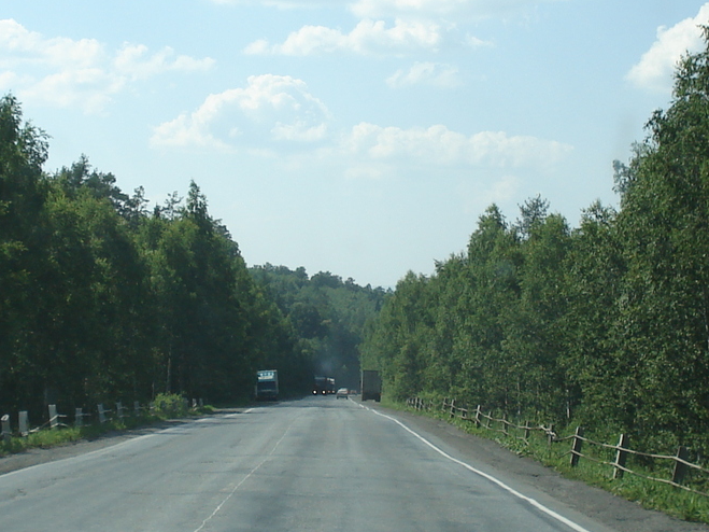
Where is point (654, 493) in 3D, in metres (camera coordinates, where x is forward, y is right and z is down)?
(20.67, 5.39, 4.08)

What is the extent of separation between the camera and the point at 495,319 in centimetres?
6603

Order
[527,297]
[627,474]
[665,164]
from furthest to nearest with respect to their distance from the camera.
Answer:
[527,297] > [665,164] > [627,474]

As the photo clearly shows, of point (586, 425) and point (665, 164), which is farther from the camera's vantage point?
point (586, 425)

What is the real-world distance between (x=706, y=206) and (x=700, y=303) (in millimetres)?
2754

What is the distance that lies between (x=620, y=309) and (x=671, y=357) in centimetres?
250

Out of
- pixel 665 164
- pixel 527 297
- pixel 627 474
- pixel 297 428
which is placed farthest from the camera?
pixel 527 297

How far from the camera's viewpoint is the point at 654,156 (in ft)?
108

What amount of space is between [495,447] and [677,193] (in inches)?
432

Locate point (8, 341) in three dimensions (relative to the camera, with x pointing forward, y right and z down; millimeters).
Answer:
(51507, -15311, 3356)

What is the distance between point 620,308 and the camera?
35191 millimetres

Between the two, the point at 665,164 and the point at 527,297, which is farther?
the point at 527,297

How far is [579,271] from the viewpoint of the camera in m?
43.7

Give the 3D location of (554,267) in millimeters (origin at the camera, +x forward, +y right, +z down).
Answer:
(59082, 10279, 83)

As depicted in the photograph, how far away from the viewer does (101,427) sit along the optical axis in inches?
1848

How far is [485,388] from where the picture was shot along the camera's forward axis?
67.8 m

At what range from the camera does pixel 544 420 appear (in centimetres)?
5481

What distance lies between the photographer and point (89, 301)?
2432 inches

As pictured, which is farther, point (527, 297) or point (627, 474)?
point (527, 297)

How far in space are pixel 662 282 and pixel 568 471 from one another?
7831mm

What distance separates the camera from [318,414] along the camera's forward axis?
205ft

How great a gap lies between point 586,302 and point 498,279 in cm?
3159

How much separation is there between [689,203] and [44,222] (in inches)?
1376
